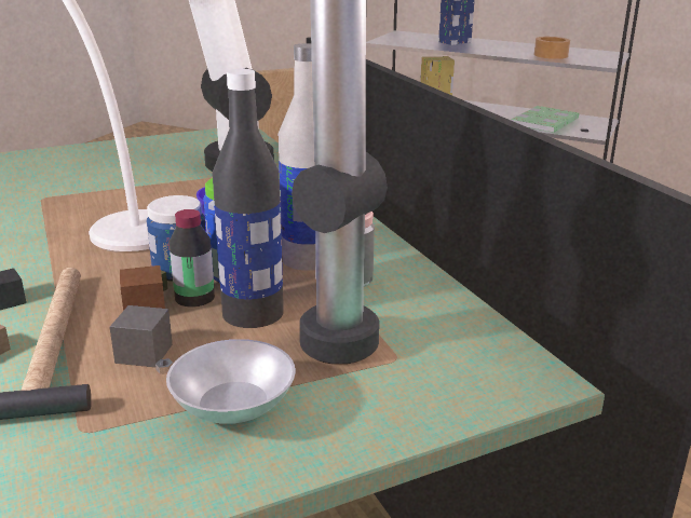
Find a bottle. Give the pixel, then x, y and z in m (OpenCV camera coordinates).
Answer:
(247,215), at (-0.110, -0.049, 0.874)

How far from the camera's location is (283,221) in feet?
3.504

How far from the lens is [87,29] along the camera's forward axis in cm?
102.6

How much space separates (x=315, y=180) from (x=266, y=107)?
0.653 metres

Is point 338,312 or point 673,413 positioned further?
point 673,413

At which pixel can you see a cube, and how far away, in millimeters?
[4, 289], 968 millimeters

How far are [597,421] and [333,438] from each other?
0.464m

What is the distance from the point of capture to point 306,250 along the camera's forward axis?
3.499 feet

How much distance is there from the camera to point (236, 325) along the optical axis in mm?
941

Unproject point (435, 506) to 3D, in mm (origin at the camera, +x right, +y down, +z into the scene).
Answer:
(183, 502, 1553)

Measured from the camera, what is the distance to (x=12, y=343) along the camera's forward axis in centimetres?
90.6

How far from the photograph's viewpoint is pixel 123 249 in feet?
3.670

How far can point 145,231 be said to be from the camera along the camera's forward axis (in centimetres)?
115.1

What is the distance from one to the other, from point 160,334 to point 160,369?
0.041 m

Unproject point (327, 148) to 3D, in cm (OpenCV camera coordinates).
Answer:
(-1.8, -11.2, 77.7)

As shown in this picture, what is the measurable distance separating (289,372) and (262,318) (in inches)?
6.09

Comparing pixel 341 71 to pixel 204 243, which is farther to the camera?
pixel 204 243

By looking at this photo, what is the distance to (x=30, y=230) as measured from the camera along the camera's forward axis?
47.12 inches
